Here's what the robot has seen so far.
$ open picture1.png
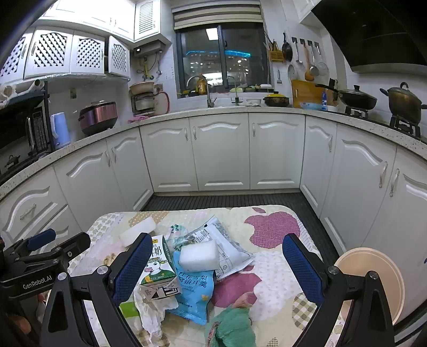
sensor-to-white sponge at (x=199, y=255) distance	235 millimeters.
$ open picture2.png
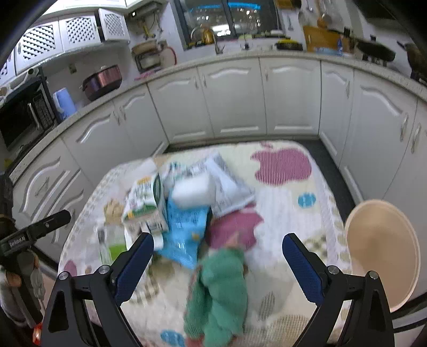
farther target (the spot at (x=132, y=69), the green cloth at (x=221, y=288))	The spot at (x=132, y=69).
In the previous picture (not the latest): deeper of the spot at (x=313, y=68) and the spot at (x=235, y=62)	The spot at (x=235, y=62).
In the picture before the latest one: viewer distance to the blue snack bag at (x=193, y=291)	196 millimeters.
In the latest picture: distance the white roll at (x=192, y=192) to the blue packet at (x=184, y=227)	49 millimeters.
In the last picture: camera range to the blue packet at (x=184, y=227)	205 millimeters.
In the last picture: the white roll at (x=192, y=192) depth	224 millimeters.
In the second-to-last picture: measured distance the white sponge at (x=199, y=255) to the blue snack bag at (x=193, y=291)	57 millimeters.
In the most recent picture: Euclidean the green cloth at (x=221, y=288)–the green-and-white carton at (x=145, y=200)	131 millimeters.
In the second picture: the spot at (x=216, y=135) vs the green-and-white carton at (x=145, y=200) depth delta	1207 millimeters.
